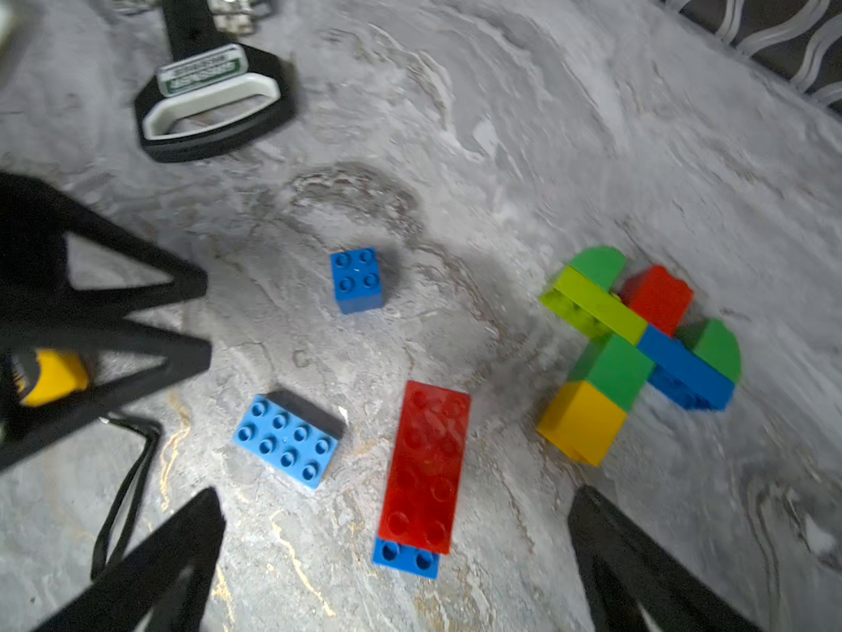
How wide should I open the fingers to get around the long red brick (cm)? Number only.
3.2

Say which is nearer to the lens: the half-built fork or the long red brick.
long red brick

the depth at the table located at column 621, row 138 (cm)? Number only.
31.0

